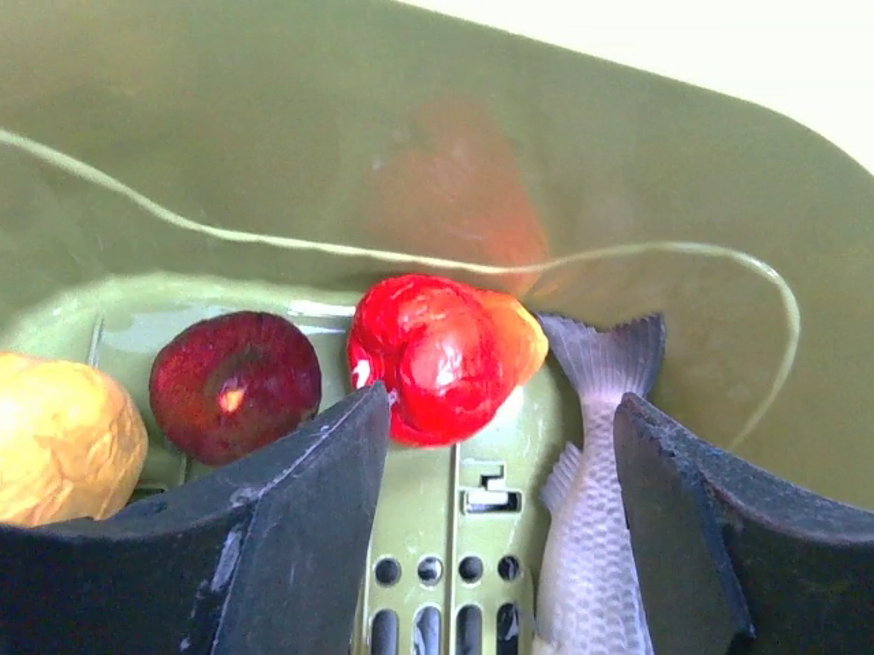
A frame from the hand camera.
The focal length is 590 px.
**Question:** What is the distance between the camera and the grey fish located at x=590, y=610?
A: 12 inches
B: 5 inches
C: 17 inches
D: 8 inches
**Answer:** D

**Question:** In which direction and by how much should the end effector translate sideways to align with the dark red round fruit located at x=236, y=381?
A: right 3 inches
B: left 3 inches
**Answer:** B

**Question:** left or right of the gripper, the grey fish located at x=590, y=610?
A: right
B: left
**Answer:** A

